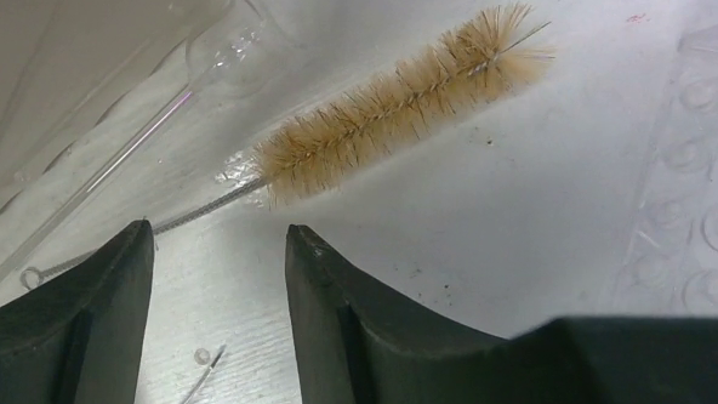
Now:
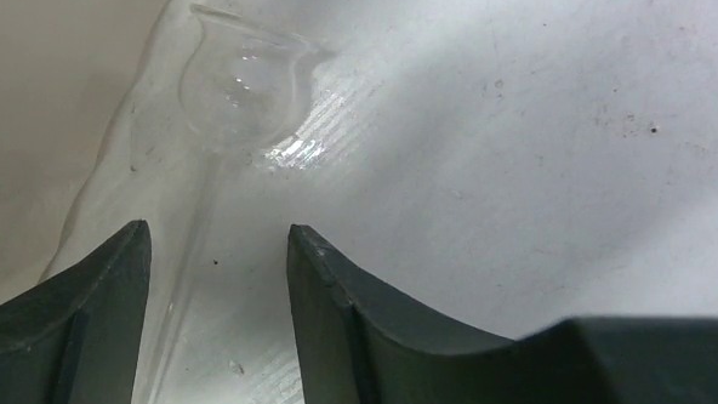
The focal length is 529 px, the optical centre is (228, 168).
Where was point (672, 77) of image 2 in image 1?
[510, 108]
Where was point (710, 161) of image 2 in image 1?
[517, 172]
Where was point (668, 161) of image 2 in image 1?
[492, 166]
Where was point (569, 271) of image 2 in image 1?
[408, 227]
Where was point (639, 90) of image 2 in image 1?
[487, 111]
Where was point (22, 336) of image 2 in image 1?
on the gripper
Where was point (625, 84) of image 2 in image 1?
[479, 104]
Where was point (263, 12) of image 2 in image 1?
out of view
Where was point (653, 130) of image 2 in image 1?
[488, 141]
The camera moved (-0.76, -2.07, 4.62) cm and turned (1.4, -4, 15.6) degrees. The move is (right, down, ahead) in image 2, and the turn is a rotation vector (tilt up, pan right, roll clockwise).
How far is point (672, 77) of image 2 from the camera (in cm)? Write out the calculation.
In image 1: (510, 108)
Lens distortion: too large to triangulate
Depth by eye ≈ 12.4 cm
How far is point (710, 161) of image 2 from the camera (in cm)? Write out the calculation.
In image 1: (517, 172)
Lens distortion: too large to triangulate
Depth by eye ≈ 12.4 cm
